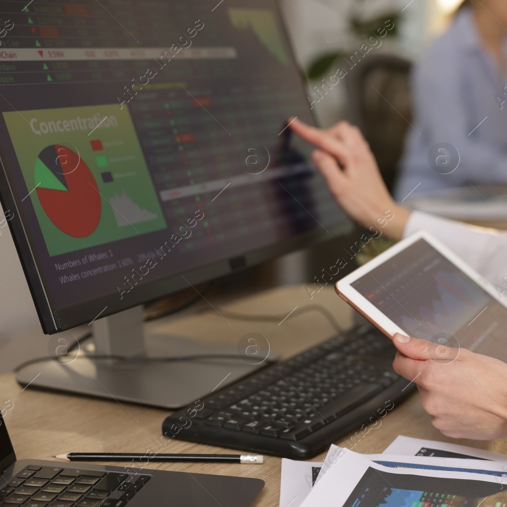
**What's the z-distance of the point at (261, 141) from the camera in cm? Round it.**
111

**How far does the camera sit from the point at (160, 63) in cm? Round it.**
101

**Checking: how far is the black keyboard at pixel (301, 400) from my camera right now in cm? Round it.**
93

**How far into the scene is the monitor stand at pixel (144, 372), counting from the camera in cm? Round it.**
101

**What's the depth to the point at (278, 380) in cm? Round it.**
97

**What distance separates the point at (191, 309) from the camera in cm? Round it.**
129

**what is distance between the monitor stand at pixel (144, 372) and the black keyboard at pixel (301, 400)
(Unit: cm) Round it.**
18

